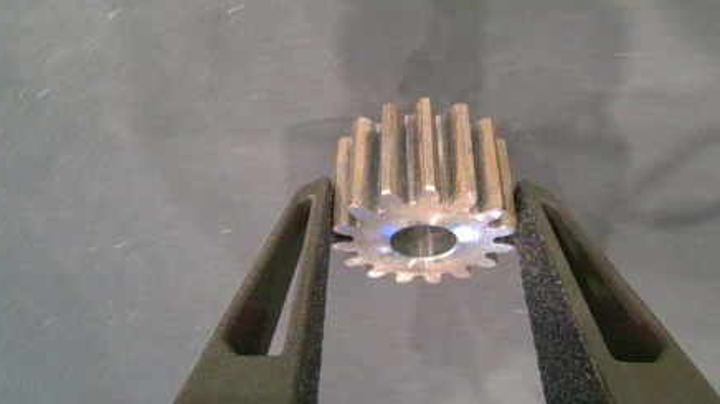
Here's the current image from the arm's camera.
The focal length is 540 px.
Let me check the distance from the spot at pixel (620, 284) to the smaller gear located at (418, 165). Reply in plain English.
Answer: Best guess: 1.8 inches.
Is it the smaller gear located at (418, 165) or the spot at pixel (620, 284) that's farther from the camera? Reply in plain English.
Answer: The smaller gear located at (418, 165) is farther.
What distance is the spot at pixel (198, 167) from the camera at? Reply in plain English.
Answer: 7.1 inches.
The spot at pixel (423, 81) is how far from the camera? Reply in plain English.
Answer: The camera is 6.3 inches from the spot at pixel (423, 81).
